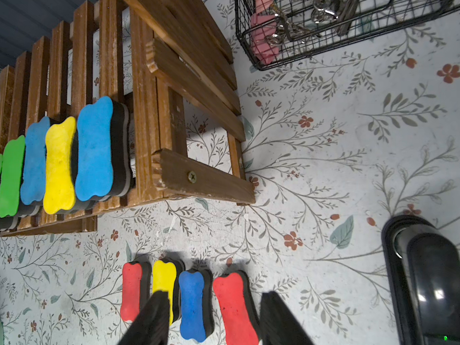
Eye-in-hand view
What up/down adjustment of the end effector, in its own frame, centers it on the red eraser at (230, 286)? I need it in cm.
13.4 down

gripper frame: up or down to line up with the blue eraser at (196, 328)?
down

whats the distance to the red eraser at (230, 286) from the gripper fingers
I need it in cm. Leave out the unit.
17.8

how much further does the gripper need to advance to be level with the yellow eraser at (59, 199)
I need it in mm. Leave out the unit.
87

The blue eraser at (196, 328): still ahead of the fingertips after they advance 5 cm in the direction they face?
Yes

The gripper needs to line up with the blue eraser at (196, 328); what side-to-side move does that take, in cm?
2.5 left

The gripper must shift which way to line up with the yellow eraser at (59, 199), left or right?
left

